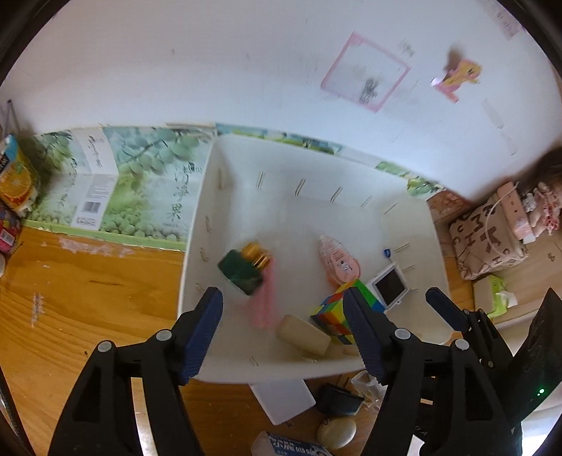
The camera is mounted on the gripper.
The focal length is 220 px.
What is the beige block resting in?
The white bin
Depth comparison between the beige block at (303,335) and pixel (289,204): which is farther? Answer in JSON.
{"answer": "pixel (289,204)"}
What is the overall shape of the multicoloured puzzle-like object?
A cube
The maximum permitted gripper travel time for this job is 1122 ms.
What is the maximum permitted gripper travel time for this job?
1122 ms
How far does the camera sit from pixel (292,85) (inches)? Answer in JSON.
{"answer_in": 7.2}
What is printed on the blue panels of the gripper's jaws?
The jaws are plain black, without blue panels.
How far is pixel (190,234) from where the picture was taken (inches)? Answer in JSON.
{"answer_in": 6.6}
